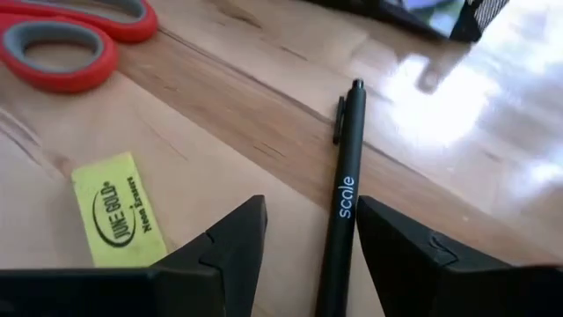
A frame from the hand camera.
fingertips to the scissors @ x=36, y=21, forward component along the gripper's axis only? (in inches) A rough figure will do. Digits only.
2
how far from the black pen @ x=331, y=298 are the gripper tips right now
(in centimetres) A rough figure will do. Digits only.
3
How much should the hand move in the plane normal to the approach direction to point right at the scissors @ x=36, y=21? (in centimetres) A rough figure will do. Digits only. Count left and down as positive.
(13, -7)
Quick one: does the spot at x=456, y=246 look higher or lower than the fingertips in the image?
lower
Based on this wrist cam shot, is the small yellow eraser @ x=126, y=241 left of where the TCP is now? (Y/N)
Y
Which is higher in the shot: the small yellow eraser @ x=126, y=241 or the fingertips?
the fingertips
